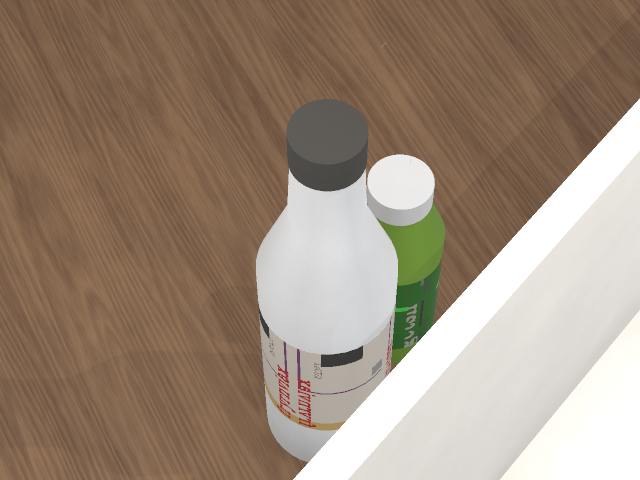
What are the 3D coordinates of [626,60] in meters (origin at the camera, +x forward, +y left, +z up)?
(0.833, -0.181, 0.106)

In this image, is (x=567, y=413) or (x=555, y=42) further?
(x=555, y=42)

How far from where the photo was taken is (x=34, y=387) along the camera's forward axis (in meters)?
0.717

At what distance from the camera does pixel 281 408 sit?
0.661m

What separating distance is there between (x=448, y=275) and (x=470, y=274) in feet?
0.039

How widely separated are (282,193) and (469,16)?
171mm

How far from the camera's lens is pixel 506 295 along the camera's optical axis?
1.610ft

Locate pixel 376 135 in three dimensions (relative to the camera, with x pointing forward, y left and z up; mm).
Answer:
(803, -32, 59)

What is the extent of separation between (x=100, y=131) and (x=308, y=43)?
0.443 ft

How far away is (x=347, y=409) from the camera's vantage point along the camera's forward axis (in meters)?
0.645

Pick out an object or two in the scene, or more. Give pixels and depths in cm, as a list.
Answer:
- bottle [324,283]: 56.4 cm

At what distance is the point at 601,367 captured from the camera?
71.9cm

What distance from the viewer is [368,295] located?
1.886 ft

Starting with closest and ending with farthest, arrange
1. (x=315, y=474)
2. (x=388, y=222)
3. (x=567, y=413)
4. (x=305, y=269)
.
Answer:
(x=315, y=474) < (x=305, y=269) < (x=388, y=222) < (x=567, y=413)

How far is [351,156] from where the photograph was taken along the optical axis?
510 mm

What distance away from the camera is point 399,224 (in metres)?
0.629

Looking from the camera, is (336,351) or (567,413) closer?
(336,351)

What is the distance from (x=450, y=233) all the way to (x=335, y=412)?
6.33 inches
